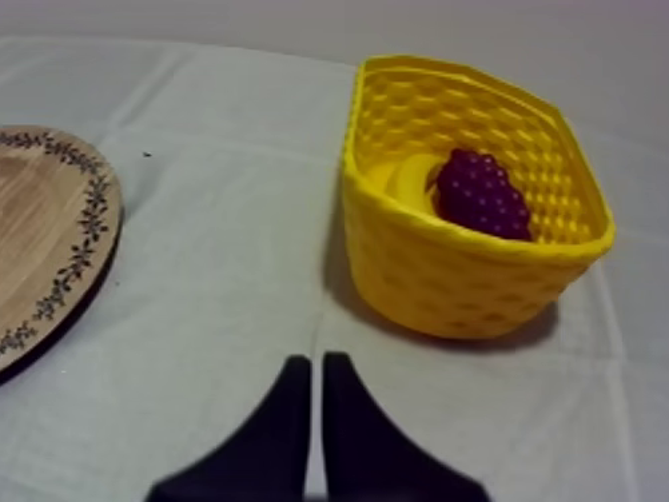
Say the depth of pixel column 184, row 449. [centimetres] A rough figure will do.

Looks like 26 centimetres.

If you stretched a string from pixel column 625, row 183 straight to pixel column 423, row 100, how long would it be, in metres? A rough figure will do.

About 0.29 metres apart.

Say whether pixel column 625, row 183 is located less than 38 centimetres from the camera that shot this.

Nope

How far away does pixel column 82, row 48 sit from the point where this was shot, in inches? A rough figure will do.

Maybe 23 inches.

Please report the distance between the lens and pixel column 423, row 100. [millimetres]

Roughly 427 millimetres.

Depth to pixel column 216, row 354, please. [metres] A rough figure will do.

Pixel column 216, row 354 sits about 0.31 metres away.

